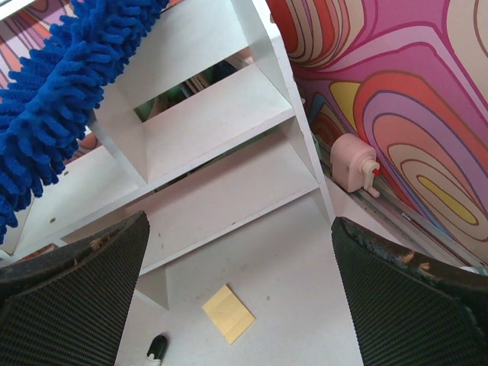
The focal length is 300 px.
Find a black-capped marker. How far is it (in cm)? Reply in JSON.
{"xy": [156, 347], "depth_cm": 45.9}
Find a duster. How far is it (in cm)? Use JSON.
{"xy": [69, 76], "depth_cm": 22.7}
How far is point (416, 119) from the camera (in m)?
0.360
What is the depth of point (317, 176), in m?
0.404
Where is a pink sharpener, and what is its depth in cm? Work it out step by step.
Pixel: (354, 162)
Edge pixels: (354, 191), (355, 136)
Apparent size = √((355 - 354)² + (191 - 136)²) = 55 px
Real size ≈ 9.7 cm
Depth = focal length · real size / apparent size = 300 · 9.7 / 55 = 52.9 cm
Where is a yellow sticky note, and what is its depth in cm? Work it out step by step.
Pixel: (229, 313)
Edge pixels: (213, 295), (243, 331)
Apparent size = √((243 - 213)² + (331 - 295)²) = 47 px
Real size ≈ 7.4 cm
Depth = focal length · real size / apparent size = 300 · 7.4 / 47 = 47.2 cm
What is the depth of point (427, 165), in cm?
39.7
